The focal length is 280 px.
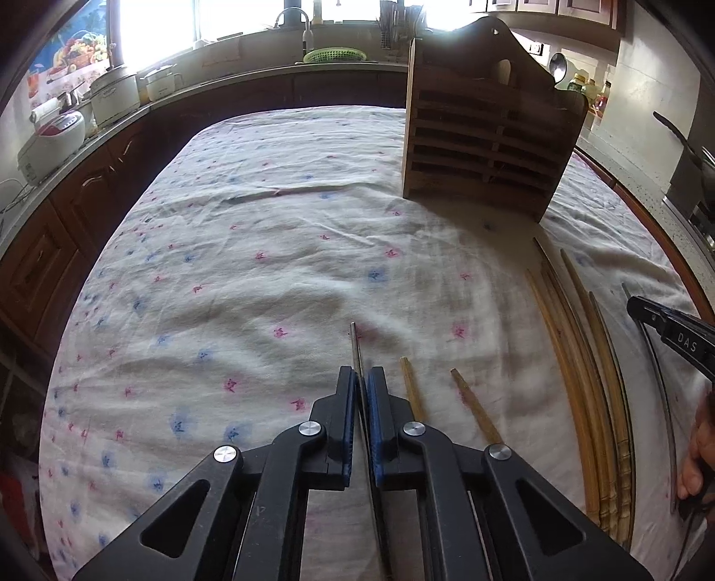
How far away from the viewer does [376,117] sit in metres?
0.36

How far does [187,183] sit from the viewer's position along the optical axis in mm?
243

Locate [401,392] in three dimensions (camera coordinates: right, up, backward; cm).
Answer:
(1.9, -4.1, -12.3)

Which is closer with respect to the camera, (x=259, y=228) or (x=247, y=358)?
(x=247, y=358)

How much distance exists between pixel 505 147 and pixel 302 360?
0.697 feet

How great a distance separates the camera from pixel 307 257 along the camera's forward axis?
172mm

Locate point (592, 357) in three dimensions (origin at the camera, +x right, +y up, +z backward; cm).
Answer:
(15.1, -3.4, -13.1)

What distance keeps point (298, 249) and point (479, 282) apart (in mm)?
120

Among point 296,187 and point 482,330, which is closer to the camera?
point 482,330

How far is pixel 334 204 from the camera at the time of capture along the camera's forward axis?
8.22 inches

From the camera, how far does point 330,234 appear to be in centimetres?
18.6

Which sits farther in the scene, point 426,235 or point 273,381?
point 426,235

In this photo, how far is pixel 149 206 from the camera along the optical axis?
0.721 ft

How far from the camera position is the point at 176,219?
0.659 feet

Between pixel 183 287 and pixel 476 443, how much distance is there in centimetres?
19.3

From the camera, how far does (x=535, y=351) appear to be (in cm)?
13.7

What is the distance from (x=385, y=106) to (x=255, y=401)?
49.86 inches
